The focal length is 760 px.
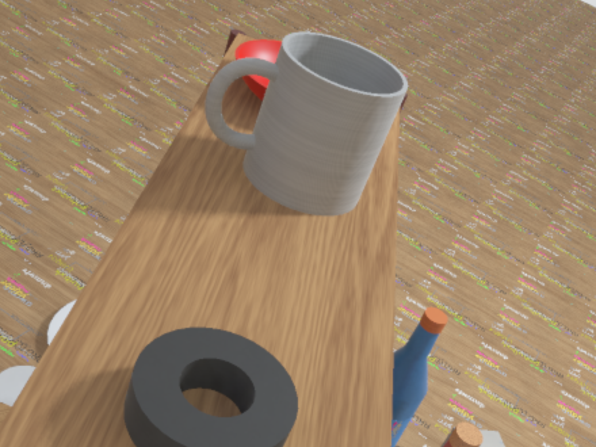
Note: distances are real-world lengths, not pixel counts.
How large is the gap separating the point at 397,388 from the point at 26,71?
3.933ft

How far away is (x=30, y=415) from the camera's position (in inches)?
11.54

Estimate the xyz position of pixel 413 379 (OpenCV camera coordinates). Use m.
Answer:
(0.146, 0.197, 0.954)

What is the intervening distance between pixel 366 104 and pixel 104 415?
9.12 inches

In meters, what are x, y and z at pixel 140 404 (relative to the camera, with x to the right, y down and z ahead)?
(-0.060, 0.069, 0.290)

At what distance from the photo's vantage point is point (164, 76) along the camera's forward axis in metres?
1.933

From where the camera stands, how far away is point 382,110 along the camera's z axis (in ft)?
1.478

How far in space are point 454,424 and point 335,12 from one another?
193.6cm

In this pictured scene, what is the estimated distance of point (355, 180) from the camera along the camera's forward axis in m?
0.479

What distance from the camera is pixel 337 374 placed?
0.368 m

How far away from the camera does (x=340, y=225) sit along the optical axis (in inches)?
18.96

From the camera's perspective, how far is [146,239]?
40.7cm

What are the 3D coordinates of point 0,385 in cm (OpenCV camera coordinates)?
(-37.9, 20.6, 96.8)

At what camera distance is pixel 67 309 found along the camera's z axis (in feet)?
3.736

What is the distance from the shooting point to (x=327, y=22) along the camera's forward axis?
270.2cm
